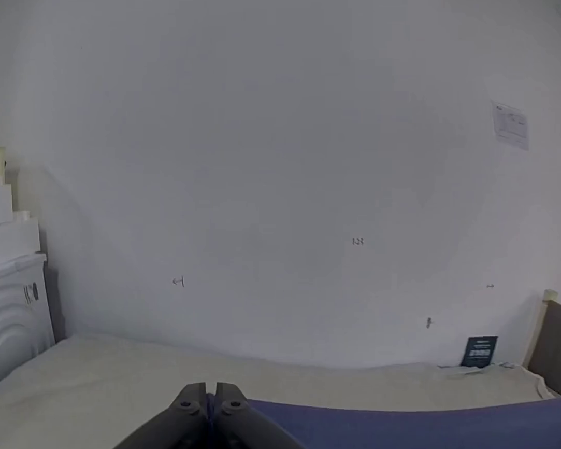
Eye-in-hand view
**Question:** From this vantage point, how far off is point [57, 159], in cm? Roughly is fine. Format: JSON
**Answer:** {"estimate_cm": 101}

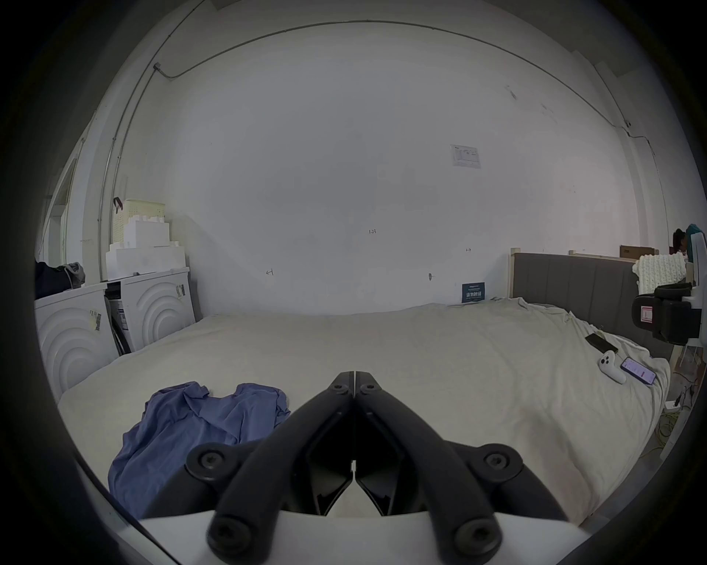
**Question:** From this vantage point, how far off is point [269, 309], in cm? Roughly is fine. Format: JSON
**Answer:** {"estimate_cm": 125}

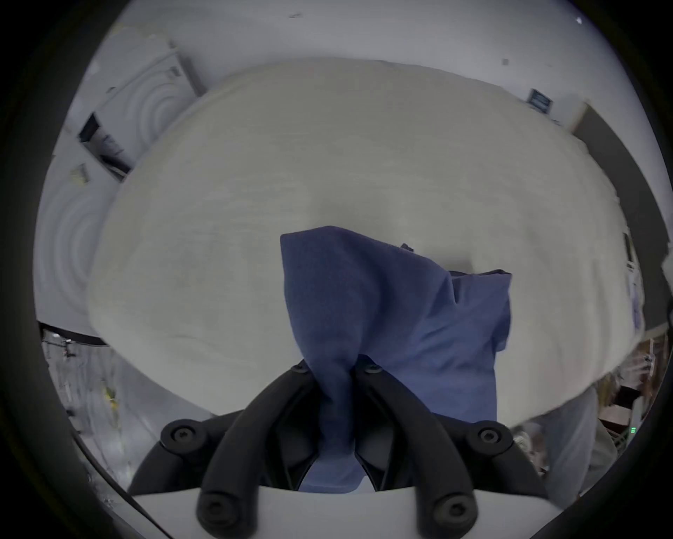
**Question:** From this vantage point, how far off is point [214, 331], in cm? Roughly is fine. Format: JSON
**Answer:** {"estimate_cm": 20}

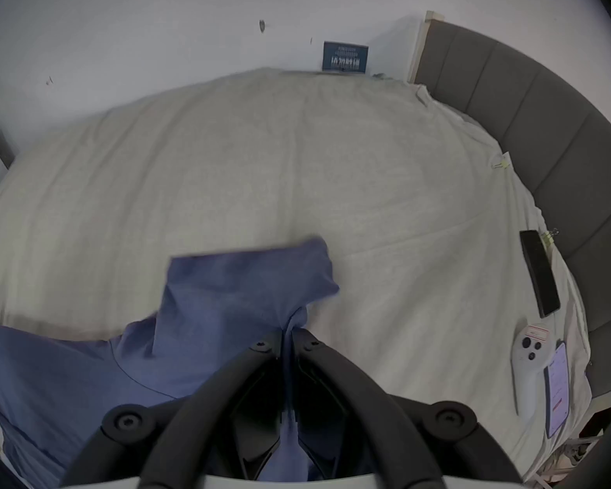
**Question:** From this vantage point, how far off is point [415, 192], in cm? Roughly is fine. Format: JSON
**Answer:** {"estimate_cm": 29}

